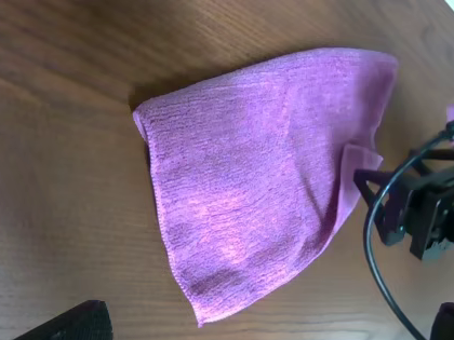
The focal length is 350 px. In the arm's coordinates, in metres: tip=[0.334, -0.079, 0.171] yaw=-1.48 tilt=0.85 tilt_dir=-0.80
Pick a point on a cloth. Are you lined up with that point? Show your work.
Cloth: at (258, 136)
Where the gripper would land if lowered vertically: (83, 250)
Gap right in the image ≈ 0.138 m
Gap up in the image ≈ 0.093 m
Image right, in the arm's axes = (cos(yaw), sin(yaw)) = (cos(-1.48), sin(-1.48)) = (0.091, -0.996)
Image up, in the arm's axes = (-sin(yaw), cos(yaw)) = (0.996, 0.091)
Move = gap right × image right + gap up × image up = 0.138 × (0.091, -0.996) + 0.093 × (0.996, 0.091) = (0.105, -0.129) m
Goal = tip + move = (0.334, -0.079) + (0.105, -0.129) = (0.439, -0.208) m
Distance to move = √(0.105² + (-0.129)²) = 0.166 m
Lined up (within 0.02 m)? 0.166 ≥ 0.02, so no
